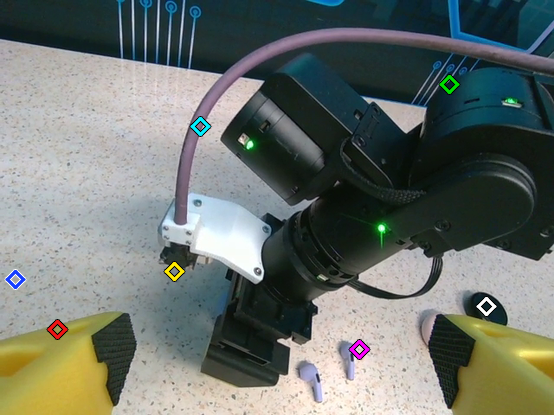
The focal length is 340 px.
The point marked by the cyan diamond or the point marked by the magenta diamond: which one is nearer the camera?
The point marked by the cyan diamond

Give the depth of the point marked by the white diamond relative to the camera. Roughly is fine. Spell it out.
Forty centimetres

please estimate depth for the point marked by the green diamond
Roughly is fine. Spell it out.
Seventeen centimetres

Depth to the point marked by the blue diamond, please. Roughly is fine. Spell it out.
Twenty-nine centimetres

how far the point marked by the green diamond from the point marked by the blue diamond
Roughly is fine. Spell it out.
Thirty-six centimetres

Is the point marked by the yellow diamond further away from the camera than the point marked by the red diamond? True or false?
True

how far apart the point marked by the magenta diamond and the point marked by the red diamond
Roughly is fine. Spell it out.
Thirty-two centimetres

